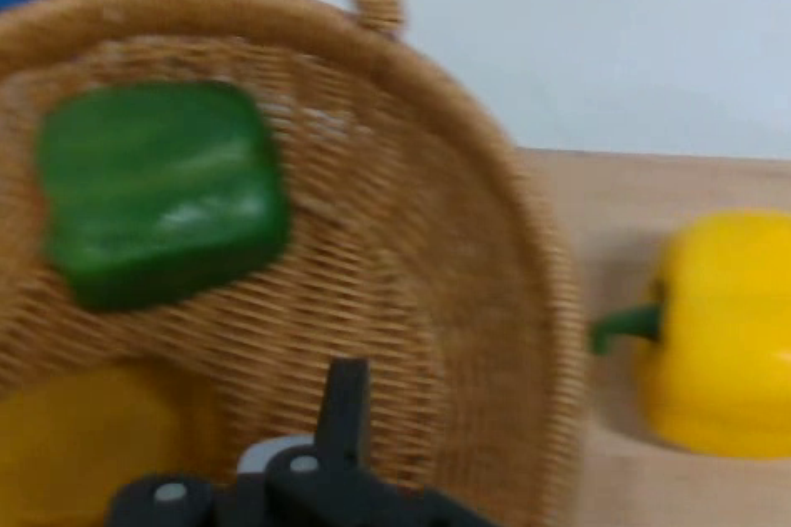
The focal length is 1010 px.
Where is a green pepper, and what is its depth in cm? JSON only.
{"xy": [159, 170], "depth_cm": 32.4}
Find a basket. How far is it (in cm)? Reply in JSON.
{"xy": [426, 266], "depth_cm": 36.6}
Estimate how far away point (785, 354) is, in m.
0.29
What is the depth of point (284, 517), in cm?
13.3
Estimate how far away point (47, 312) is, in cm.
37.5
